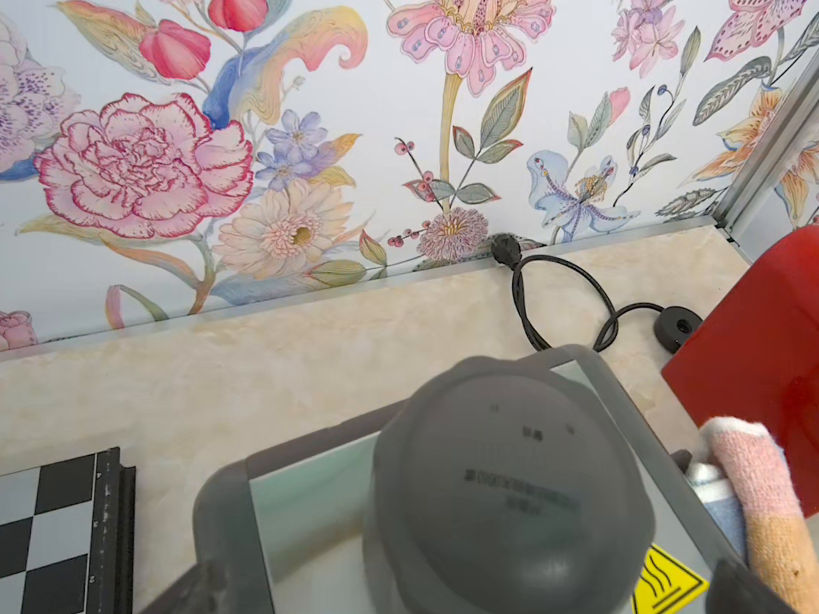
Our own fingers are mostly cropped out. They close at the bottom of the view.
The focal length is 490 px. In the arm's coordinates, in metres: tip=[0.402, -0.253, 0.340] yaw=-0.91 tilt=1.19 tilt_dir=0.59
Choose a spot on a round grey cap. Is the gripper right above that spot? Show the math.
Round grey cap: pixel (502, 530)
Spot straight below the gripper: (458, 608)
Gap right in the picture: about 0.008 m
Gap up in the picture: about 0.012 m
Picture right, in the arm's axes = (cos(yaw), sin(yaw)) = (cos(-0.91), sin(-0.91)) = (0.614, -0.790)
Picture up, in the arm's axes = (-sin(yaw), cos(yaw)) = (0.790, 0.614)
Move = gap right * picture right + gap up * picture up = 0.008 * (0.614, -0.790) + 0.012 * (0.790, 0.614) = (0.014, 0.001) m
New position = tip + move = (0.402, -0.253) + (0.014, 0.001) = (0.416, -0.252) m
Distance to move = sqrt(0.014^2 + 0.001^2) = 0.014 m
Lined up (within 0.02 m)? 0.014 < 0.02, so yes
